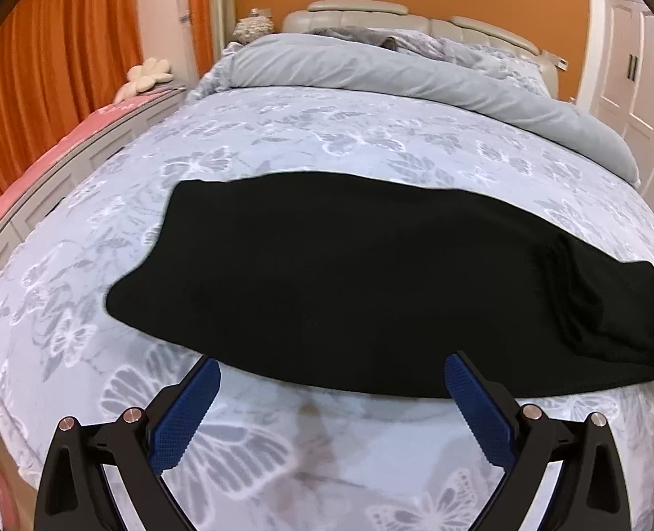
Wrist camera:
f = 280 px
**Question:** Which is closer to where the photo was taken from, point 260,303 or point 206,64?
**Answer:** point 260,303

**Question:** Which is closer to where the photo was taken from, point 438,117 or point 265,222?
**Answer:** point 265,222

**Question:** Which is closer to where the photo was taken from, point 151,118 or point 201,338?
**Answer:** point 201,338

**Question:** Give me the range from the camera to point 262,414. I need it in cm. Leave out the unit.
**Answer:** 15.1

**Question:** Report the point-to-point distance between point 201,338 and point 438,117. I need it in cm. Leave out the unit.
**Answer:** 70.6

